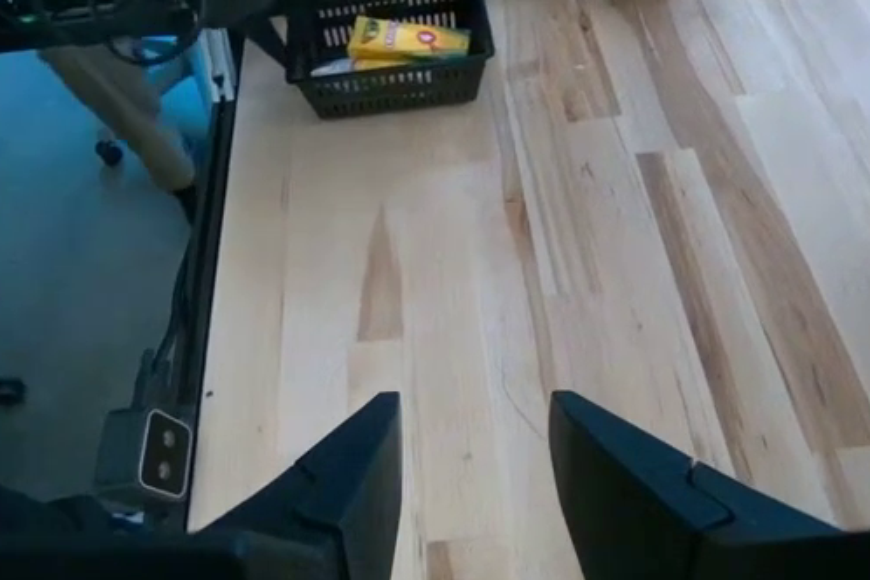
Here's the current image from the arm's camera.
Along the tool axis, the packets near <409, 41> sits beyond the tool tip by 41.0cm.
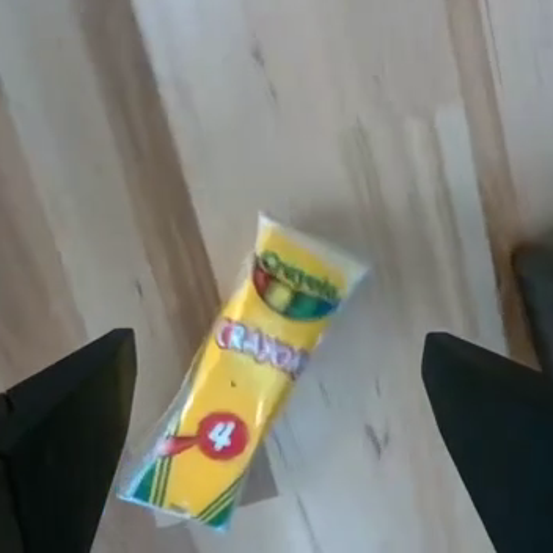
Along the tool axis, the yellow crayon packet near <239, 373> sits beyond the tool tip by 2.8cm.
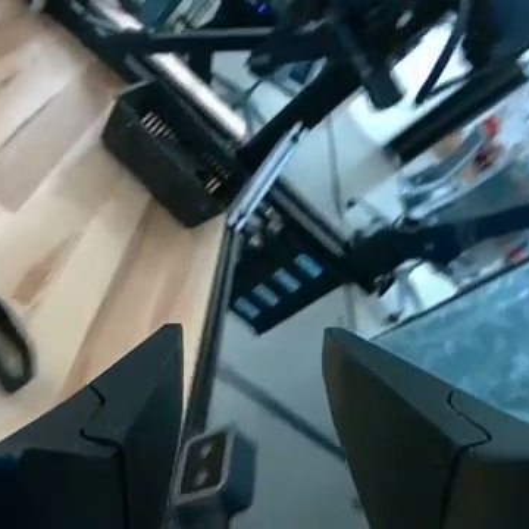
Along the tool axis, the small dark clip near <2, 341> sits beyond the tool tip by 15.0cm.
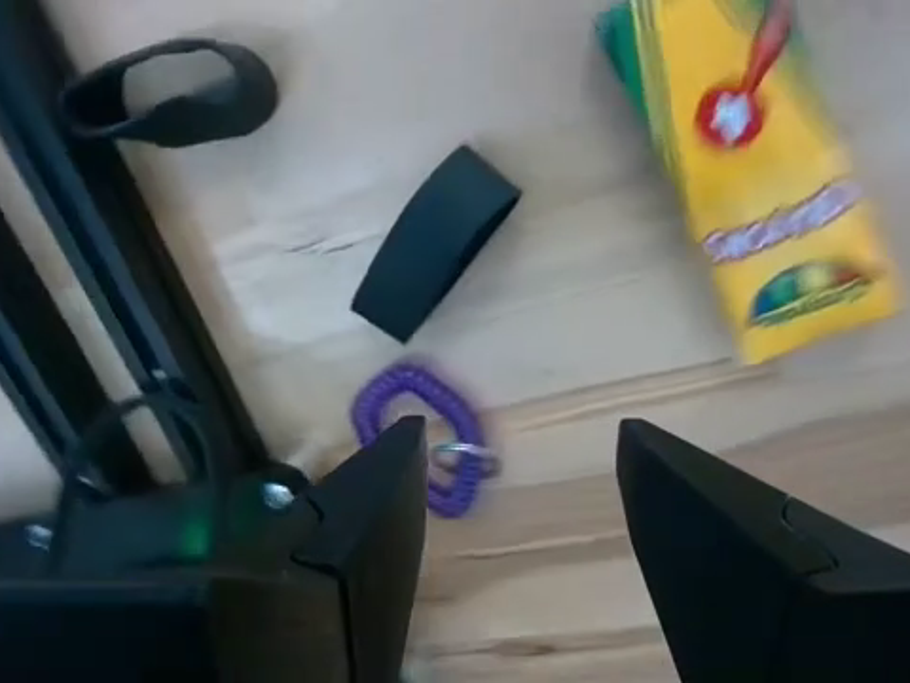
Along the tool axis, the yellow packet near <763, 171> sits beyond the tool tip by 5.2cm.
